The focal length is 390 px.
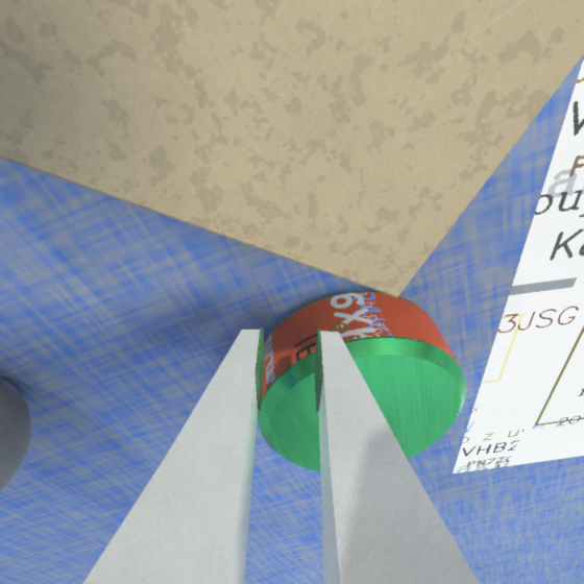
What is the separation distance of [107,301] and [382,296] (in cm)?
10.7

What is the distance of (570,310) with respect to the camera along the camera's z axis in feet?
0.58

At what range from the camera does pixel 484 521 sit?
31.6cm

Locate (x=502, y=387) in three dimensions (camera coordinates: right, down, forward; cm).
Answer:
(11.3, 5.1, 20.9)

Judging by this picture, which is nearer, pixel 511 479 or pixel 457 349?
pixel 457 349

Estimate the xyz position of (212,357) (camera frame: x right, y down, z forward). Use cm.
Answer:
(-3.6, 2.9, 17.5)

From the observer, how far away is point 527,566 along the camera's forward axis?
396 mm

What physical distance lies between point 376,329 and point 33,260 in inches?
4.86

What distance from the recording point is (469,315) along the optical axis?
17.4cm

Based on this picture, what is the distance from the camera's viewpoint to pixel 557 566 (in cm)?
40.5

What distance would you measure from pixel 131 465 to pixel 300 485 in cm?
10.5

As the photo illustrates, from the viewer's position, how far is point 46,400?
0.595 ft

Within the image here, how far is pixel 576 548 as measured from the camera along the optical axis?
0.38 m

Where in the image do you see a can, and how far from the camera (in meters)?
(385, 361), 0.135 meters

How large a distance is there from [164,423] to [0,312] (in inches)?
3.58

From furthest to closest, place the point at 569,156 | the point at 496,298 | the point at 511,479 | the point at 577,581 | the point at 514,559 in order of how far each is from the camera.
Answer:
the point at 577,581 > the point at 514,559 > the point at 511,479 > the point at 496,298 > the point at 569,156

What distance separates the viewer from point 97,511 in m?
0.25

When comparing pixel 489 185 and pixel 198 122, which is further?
pixel 489 185
